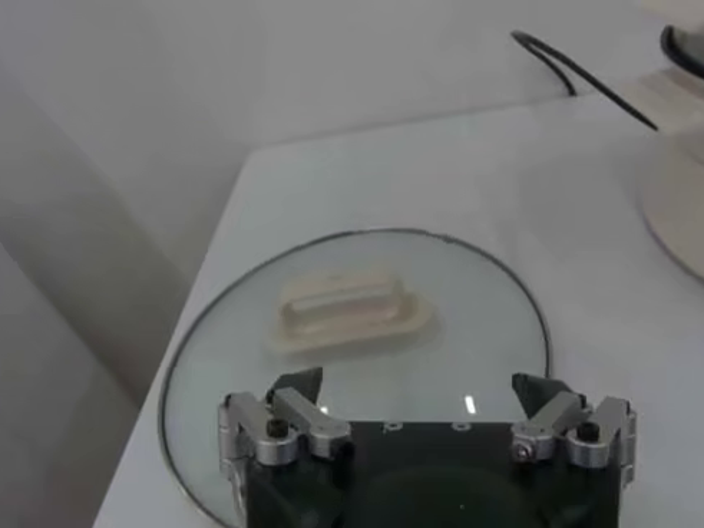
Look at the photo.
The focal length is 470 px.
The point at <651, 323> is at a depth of 301 mm.
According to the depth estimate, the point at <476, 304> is 338 mm from the camera.
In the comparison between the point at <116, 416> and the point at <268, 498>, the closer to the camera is the point at <268, 498>.
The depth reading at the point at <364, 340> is 331 mm.
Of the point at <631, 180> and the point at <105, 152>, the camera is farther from the point at <105, 152>.
